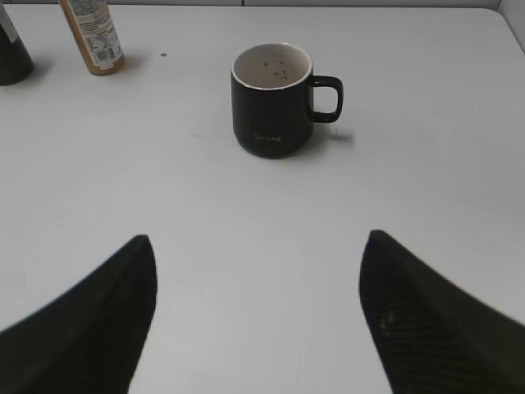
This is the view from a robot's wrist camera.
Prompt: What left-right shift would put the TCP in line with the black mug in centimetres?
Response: 2.3 centimeters right

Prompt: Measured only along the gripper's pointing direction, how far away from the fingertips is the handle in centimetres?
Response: 29.8 centimeters

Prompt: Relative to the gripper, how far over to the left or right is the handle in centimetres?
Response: 6.0 centimeters right

